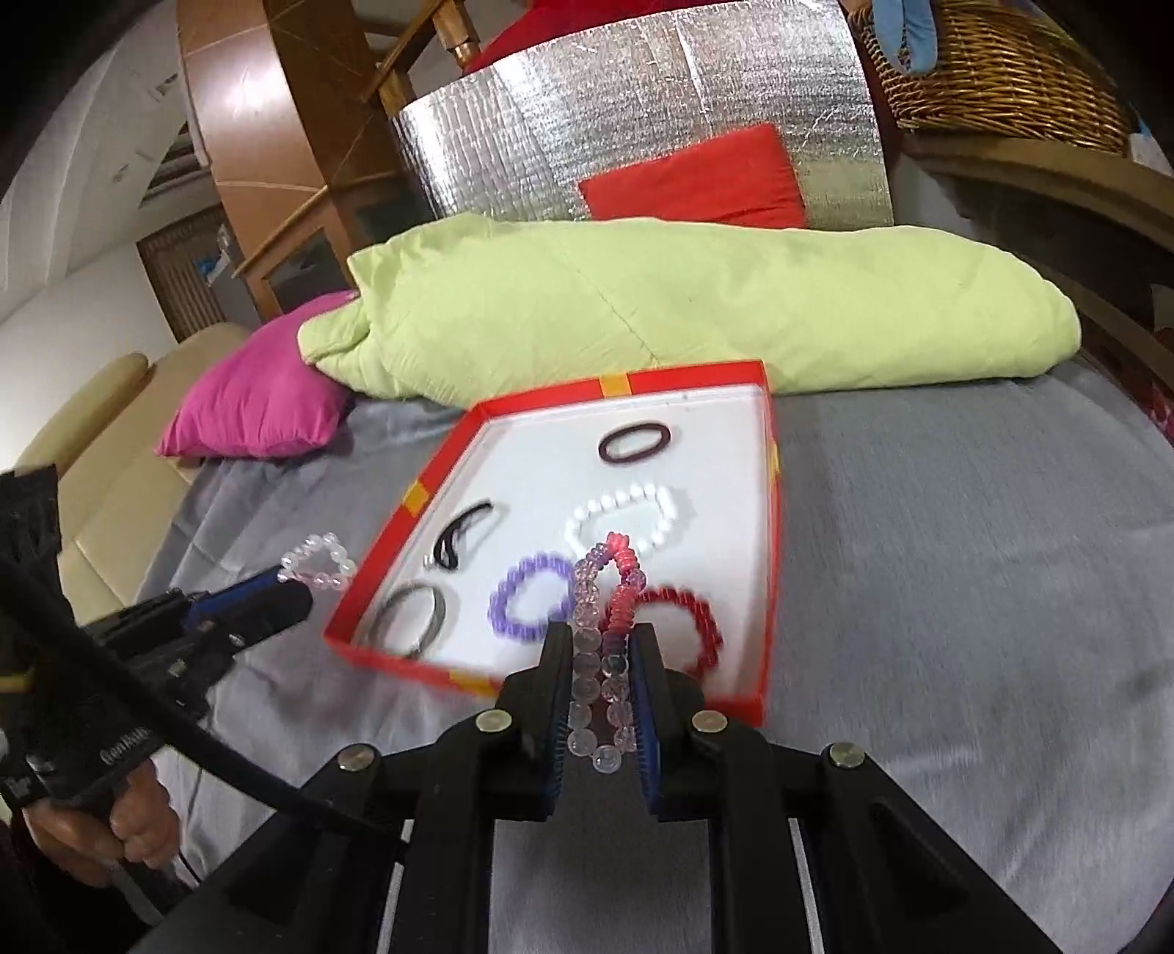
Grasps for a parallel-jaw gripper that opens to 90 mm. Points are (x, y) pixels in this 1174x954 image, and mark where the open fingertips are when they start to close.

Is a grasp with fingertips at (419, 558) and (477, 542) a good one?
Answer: Yes

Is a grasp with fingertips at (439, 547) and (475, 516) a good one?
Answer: No

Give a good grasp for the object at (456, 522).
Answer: [[429, 545], [479, 539]]

